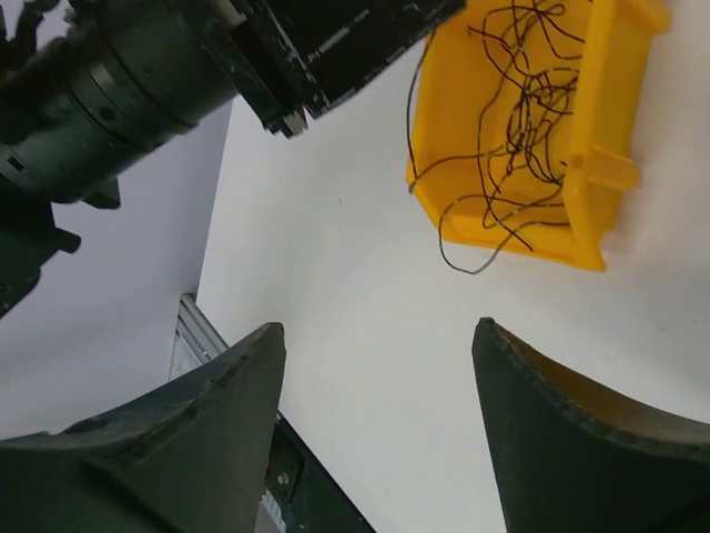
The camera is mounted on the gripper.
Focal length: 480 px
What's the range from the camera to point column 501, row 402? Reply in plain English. It's about 11.0 cm away.
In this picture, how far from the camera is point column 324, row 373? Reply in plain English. About 52.0 cm from the camera.
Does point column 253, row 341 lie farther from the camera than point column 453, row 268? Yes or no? No.
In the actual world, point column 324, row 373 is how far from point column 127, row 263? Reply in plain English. Close to 38.8 cm.
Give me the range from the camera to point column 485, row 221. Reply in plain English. The camera is 31.7 cm from point column 485, row 221.
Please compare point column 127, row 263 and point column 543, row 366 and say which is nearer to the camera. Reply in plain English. That's point column 543, row 366.
